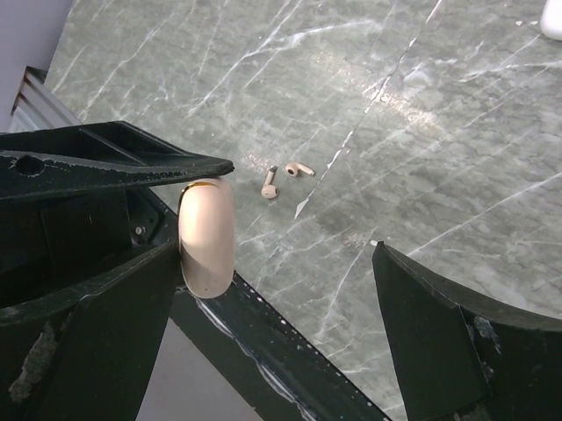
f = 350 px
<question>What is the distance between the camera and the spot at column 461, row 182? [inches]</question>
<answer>12</answer>
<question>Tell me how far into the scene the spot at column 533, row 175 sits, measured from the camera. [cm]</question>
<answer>29</answer>
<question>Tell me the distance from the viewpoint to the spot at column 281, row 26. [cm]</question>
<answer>38</answer>
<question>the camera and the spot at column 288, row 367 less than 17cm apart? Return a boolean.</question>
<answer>False</answer>
